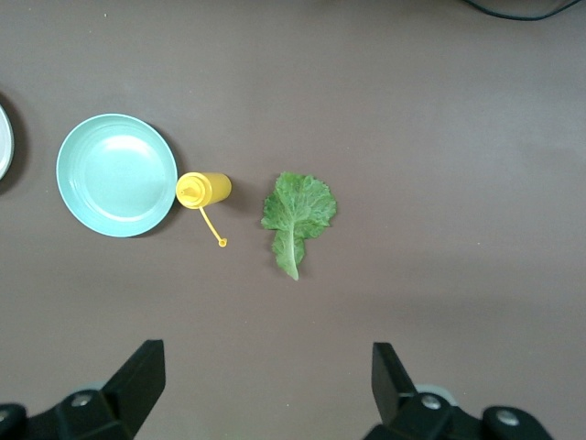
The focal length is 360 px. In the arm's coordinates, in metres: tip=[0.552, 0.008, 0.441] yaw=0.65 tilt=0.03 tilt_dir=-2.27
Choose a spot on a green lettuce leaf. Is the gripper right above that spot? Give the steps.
Green lettuce leaf: at (298, 215)
Going straight down, the gripper lands at: (293, 226)
Gap right in the picture ≈ 0.008 m
Gap up in the picture ≈ 0.018 m
Picture right, in the arm's axes = (cos(yaw), sin(yaw)) = (cos(0.65), sin(0.65)) = (0.796, 0.605)
Picture up, in the arm's axes = (-sin(yaw), cos(yaw)) = (-0.605, 0.796)
Move = gap right × picture right + gap up × picture up = 0.008 × (0.796, 0.605) + 0.018 × (-0.605, 0.796) = (-0.005, 0.019) m
New position = tip + move = (0.552, 0.008) + (-0.005, 0.019) = (0.547, 0.027) m
Length of the move = √((-0.005)² + 0.019²) = 0.01965 m
Lined up (within 0.02 m)? 0.01965 < 0.02, so yes
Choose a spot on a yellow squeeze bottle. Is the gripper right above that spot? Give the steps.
Yellow squeeze bottle: at (203, 190)
Going straight down, the gripper lands at: (293, 226)
Gap right in the picture ≈ -0.110 m
Gap up in the picture ≈ 0.066 m
Picture right, in the arm's axes = (cos(yaw), sin(yaw)) = (cos(0.65), sin(0.65)) = (0.796, 0.605)
Picture up, in the arm's axes = (-sin(yaw), cos(yaw)) = (-0.605, 0.796)
Move = gap right × picture right + gap up × picture up = -0.110 × (0.796, 0.605) + 0.066 × (-0.605, 0.796) = (-0.127, -0.014) m
New position = tip + move = (0.552, 0.008) + (-0.127, -0.014) = (0.425, -0.006) m
Length of the move = √((-0.127)² + (-0.014)²) = 0.128 m
Lined up (within 0.02 m)? 0.128 ≥ 0.02, so no
